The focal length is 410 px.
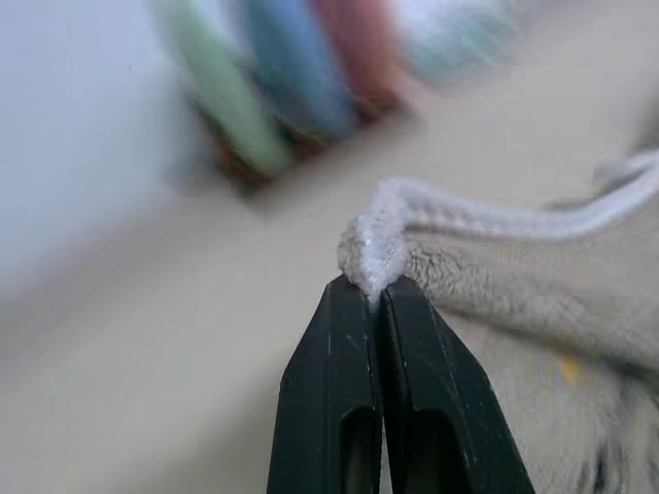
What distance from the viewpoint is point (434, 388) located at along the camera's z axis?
0.062 metres

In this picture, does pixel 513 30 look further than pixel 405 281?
Yes

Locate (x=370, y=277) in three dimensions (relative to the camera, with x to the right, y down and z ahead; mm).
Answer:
(8, 6, 83)

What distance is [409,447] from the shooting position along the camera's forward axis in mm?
63

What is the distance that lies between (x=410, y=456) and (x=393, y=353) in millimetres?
16

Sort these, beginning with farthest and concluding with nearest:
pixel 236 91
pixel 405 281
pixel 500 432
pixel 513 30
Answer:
pixel 513 30
pixel 236 91
pixel 405 281
pixel 500 432

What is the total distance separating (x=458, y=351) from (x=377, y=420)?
1.9 cm

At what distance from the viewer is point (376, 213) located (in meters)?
0.092

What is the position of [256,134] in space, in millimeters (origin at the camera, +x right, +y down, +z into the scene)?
(-69, -109, 385)

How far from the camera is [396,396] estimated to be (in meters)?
0.065

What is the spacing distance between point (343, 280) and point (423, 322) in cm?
2.1

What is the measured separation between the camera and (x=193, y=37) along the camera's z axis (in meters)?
0.349

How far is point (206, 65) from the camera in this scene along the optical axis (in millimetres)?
348

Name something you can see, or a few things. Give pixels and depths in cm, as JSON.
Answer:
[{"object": "white hem", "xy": [372, 247], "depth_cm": 8.5}]

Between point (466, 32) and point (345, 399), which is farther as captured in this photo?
point (466, 32)

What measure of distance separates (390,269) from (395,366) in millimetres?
24

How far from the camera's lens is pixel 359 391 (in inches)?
2.40

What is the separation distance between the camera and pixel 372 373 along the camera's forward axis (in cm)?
6.5
